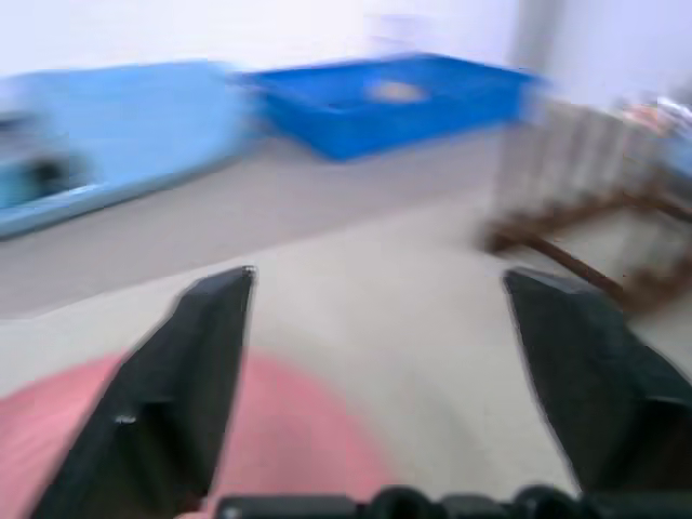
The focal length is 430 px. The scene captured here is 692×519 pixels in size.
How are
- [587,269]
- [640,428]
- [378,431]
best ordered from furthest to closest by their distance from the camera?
[587,269], [378,431], [640,428]

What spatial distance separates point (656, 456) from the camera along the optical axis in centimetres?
6.4

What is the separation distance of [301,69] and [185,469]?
58.4 cm

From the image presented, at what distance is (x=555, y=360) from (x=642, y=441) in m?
0.020

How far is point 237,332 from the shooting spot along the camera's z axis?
0.093 meters

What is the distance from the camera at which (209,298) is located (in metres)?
0.081

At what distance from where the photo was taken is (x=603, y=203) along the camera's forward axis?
35.8 centimetres

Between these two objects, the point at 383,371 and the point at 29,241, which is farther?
the point at 29,241

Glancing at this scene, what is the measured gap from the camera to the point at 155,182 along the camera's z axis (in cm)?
35.8

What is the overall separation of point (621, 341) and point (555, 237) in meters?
0.287

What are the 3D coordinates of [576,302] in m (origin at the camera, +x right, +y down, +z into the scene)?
(0.043, 0.008, 0.079)

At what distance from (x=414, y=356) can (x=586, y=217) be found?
213mm

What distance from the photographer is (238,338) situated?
0.093m

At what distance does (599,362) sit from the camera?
2.74 inches

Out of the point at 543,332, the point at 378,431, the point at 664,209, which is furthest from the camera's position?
the point at 664,209

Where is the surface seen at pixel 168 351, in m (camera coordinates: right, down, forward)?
(-0.029, 0.015, 0.069)

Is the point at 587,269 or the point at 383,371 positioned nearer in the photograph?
the point at 383,371

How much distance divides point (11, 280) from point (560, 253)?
38.1cm

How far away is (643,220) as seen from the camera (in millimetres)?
366

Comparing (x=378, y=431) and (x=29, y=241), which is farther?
(x=29, y=241)

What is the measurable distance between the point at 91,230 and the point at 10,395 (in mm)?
163

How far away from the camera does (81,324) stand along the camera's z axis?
24.5 centimetres

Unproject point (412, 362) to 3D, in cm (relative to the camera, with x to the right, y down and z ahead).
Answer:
(3.5, 5.3, 22.5)
